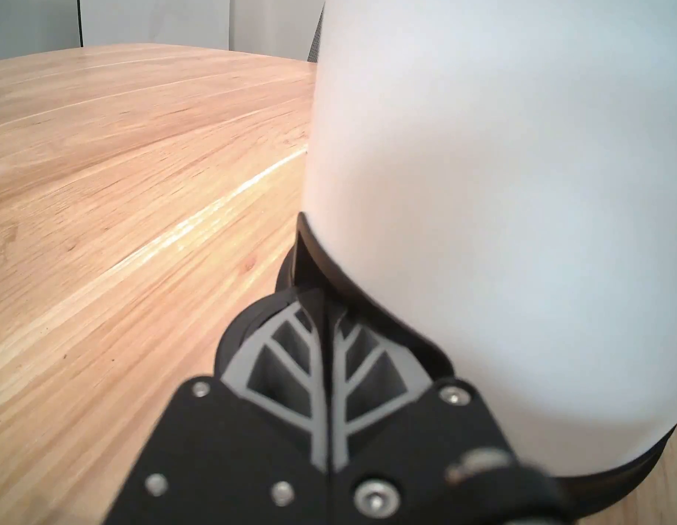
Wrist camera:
What's the distance to the surface at (105,409) from the camera position in mm? Tell me briefly.
=> The camera is separated from the surface at (105,409) by 103 mm.
How far into the scene is the surface at (19,192), counting from the camera in mm? Tell me briefly.
=> Along the camera's viewing axis, the surface at (19,192) is 186 mm out.
Along the viewing direction, how far away is the surface at (103,342) in mm? Tell me briefly.
=> Seen from the camera, the surface at (103,342) lies at a depth of 122 mm.
The surface at (404,347) vs the surface at (119,169): is the first one farther from the camera? Return a boolean.
=> False
